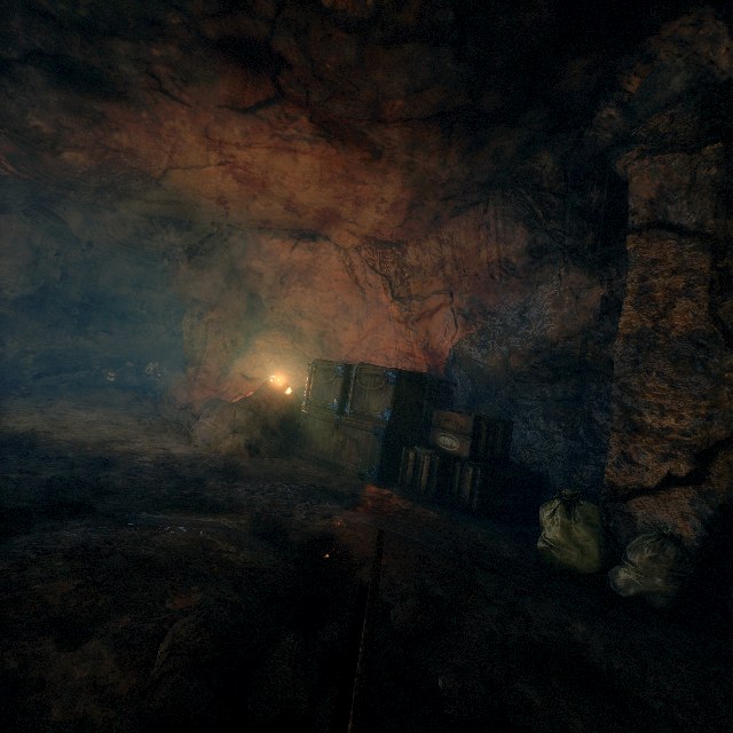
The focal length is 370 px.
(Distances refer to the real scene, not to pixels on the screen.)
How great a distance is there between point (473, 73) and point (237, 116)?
126 inches

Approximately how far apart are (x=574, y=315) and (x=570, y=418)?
160cm

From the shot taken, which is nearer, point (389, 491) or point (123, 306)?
point (389, 491)

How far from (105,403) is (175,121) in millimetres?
8104

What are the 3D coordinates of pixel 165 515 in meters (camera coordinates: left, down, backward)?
(1.88, 1.40, -3.43)

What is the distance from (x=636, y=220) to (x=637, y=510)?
2.82 meters

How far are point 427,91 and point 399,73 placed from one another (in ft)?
1.23

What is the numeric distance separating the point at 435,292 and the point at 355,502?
5.72 m

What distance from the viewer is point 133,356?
17.0 m

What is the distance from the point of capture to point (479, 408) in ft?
25.6

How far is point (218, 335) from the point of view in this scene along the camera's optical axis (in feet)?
35.6

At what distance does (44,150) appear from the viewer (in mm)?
5824

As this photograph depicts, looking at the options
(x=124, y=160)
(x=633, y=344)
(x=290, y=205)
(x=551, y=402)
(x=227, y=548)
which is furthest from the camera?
(x=290, y=205)

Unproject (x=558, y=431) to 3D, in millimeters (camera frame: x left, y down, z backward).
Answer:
(-2979, 1005, -5691)

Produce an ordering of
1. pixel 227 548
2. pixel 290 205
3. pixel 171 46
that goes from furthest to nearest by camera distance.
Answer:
pixel 290 205 → pixel 171 46 → pixel 227 548

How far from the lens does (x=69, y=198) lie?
9633 mm

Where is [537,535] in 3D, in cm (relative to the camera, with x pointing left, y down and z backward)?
(-205, 202, -439)

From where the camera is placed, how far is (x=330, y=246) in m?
9.31

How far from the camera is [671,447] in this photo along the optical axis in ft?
10.1

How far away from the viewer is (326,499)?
175 inches

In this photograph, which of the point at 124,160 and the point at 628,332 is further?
the point at 124,160

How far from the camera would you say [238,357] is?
1078 cm

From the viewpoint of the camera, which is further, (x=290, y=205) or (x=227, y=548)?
(x=290, y=205)
